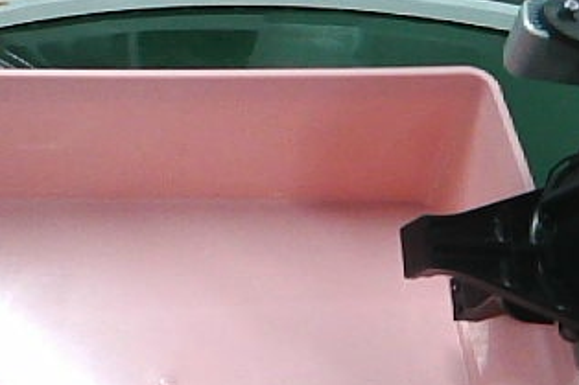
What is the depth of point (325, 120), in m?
0.463
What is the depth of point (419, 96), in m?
0.453
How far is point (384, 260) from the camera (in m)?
0.488
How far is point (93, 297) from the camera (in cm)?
47.1
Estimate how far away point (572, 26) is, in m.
0.335
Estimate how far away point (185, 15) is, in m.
1.749
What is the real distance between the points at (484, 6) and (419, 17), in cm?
11.8
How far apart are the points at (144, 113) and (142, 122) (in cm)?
0.7
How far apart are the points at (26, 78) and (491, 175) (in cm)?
22.6
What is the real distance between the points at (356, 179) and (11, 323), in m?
0.199
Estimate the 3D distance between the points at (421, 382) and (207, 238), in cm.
13.6
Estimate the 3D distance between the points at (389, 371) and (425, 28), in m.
1.342
